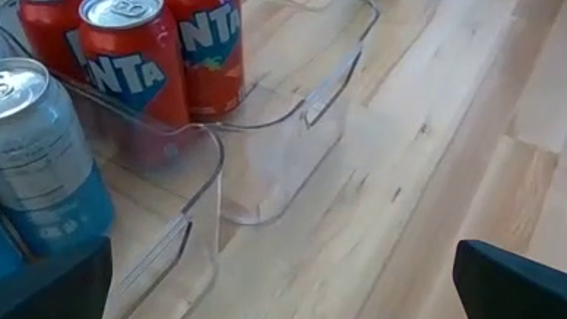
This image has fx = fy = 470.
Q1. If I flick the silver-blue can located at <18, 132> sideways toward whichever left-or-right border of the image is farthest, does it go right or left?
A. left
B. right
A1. B

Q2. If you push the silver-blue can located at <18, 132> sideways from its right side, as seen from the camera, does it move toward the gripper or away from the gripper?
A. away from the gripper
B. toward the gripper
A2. A

